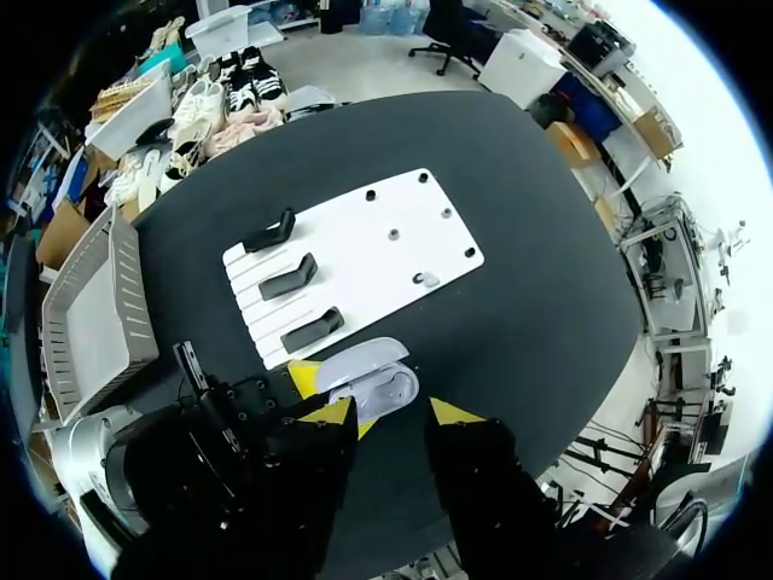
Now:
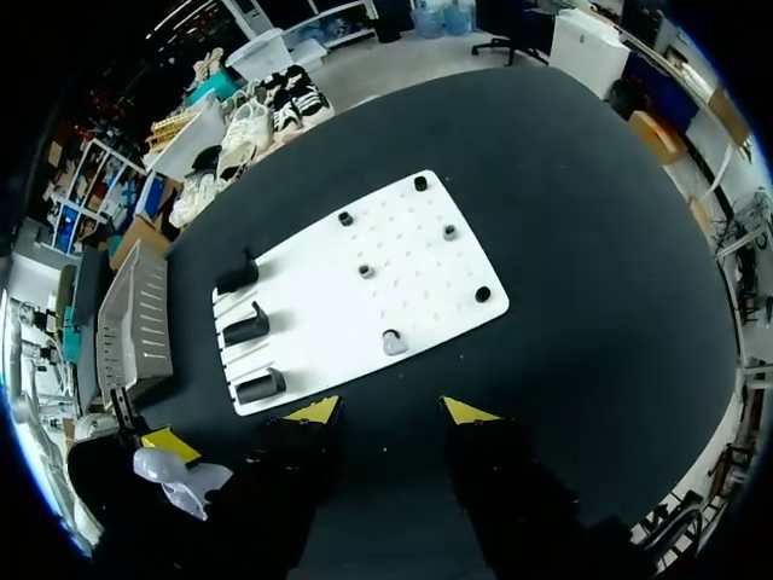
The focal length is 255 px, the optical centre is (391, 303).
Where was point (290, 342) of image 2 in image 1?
[330, 290]
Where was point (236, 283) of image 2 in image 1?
[267, 240]
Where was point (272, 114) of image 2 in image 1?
[228, 93]
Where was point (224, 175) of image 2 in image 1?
[180, 150]
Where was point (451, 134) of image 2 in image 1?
[435, 143]
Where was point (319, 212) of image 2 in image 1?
[339, 187]
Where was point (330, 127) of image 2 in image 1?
[329, 119]
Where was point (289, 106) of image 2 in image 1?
[248, 88]
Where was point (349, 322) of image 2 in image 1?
[384, 270]
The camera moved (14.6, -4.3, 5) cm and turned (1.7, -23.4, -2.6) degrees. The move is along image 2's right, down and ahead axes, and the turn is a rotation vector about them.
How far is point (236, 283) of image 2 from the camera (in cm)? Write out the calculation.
Match in image 1: (267, 240)
Lens distortion: too large to triangulate
Depth by eye ≈ 23.7 cm
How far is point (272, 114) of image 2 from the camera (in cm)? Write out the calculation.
Match in image 1: (228, 93)
Lens distortion: too large to triangulate
Depth by eye ≈ 63.2 cm
